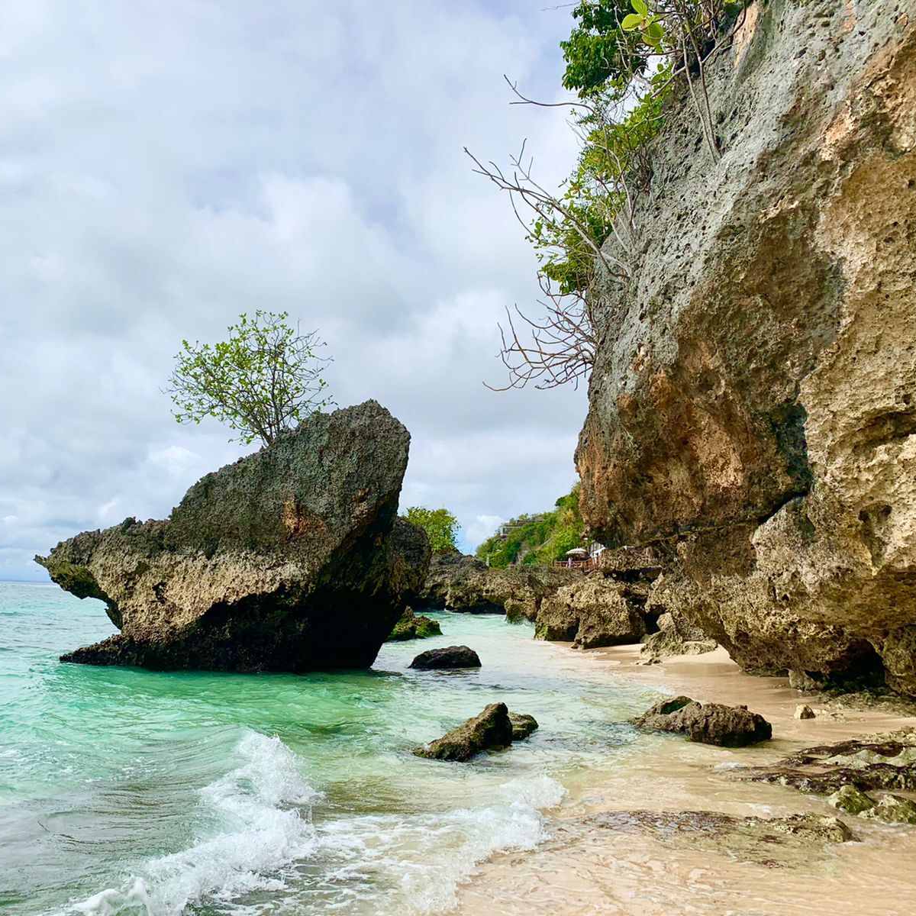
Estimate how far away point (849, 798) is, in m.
5.066
